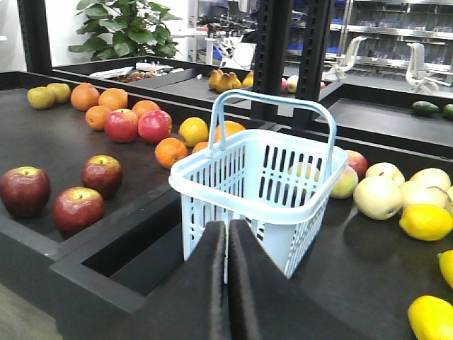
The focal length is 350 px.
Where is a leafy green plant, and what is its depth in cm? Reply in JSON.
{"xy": [132, 26], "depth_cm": 292.0}
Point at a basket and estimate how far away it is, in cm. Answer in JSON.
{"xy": [241, 177], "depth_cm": 66.6}
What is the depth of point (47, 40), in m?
1.504
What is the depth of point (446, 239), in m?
0.642
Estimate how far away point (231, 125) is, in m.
0.919
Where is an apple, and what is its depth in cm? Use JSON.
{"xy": [24, 184], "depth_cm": 58.4}
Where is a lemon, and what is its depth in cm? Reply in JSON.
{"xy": [427, 222], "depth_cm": 60.7}
